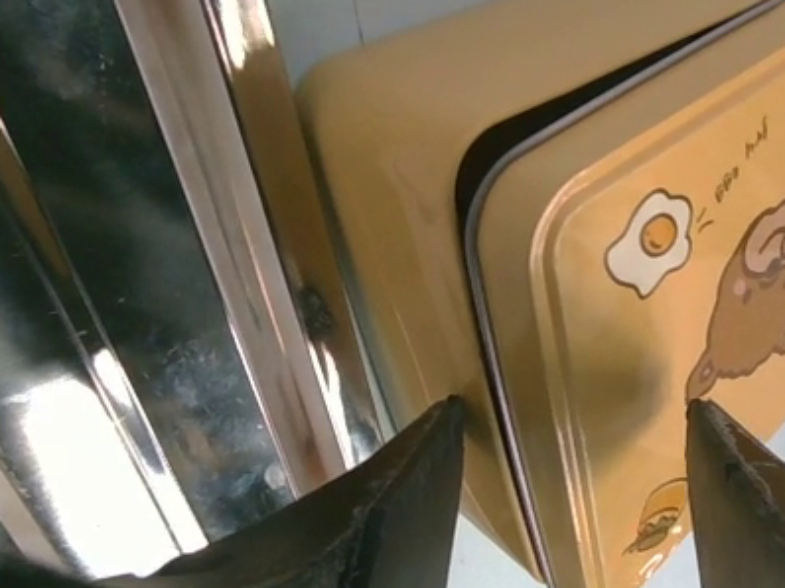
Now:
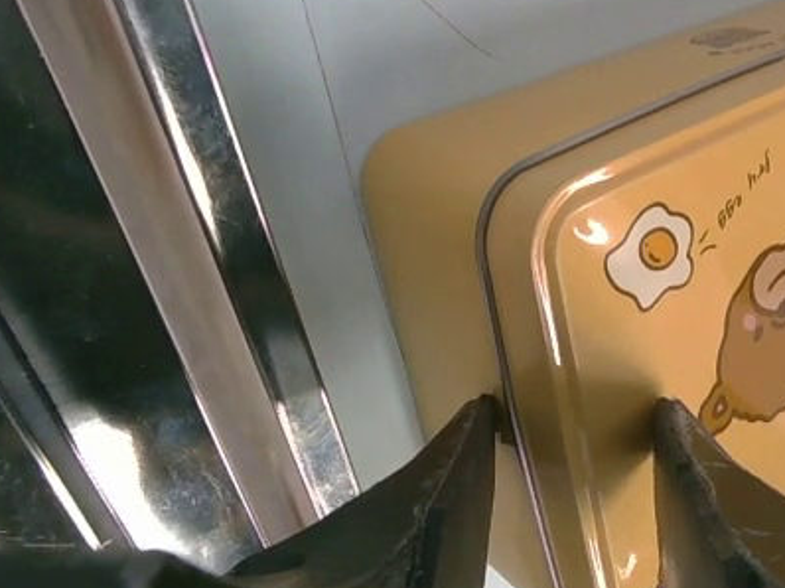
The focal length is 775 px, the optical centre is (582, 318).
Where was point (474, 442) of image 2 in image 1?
on the gripper
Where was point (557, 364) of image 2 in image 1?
moved
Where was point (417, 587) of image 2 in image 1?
on the gripper
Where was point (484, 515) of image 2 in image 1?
on the gripper
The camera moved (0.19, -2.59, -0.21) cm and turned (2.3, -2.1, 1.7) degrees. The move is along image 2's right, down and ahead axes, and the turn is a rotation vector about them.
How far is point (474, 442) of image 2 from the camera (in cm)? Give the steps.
Match in image 1: it moves with the camera, so can't triangulate
Depth by eye ≈ 12.2 cm
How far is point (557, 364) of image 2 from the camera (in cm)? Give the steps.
Match in image 1: it moved, so can't triangulate
Depth by eye ≈ 12.3 cm
